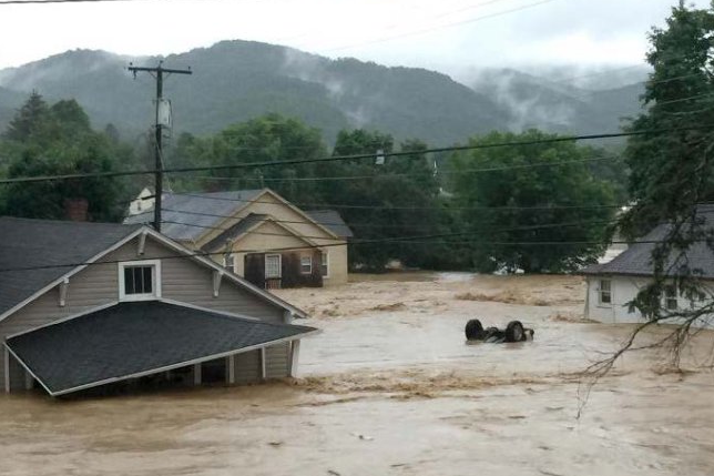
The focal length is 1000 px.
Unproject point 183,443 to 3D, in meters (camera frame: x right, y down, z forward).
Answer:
(-3.63, 4.29, 20.90)

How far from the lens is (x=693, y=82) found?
52723 mm

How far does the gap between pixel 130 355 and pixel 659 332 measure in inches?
933

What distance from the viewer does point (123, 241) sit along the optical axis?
2687 cm

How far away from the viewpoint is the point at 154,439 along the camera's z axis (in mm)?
21252

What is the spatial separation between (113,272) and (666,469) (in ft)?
50.7

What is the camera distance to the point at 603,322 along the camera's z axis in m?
44.8

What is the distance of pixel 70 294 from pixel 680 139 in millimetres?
17469

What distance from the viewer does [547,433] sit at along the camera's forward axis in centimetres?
2222

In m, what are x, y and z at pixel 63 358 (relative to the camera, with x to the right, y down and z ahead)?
(-7.22, 2.97, 24.60)

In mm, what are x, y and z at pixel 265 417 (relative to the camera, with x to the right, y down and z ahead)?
(-2163, 4248, 23636)

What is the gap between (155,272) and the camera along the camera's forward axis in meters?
28.0

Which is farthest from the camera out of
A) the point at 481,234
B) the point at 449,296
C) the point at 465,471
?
the point at 481,234

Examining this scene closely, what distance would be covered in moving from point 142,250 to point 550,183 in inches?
1960

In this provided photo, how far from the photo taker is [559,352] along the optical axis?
36223mm

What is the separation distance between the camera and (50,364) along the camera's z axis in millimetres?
24320

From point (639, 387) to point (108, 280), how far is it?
49.8 feet

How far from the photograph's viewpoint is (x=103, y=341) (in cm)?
2535

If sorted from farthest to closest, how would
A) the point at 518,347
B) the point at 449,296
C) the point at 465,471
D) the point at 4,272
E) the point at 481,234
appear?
the point at 481,234, the point at 449,296, the point at 518,347, the point at 4,272, the point at 465,471

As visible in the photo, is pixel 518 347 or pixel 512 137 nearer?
pixel 518 347

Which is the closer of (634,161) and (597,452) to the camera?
(597,452)

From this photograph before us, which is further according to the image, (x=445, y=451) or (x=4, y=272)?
(x=4, y=272)

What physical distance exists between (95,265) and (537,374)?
13.8 metres
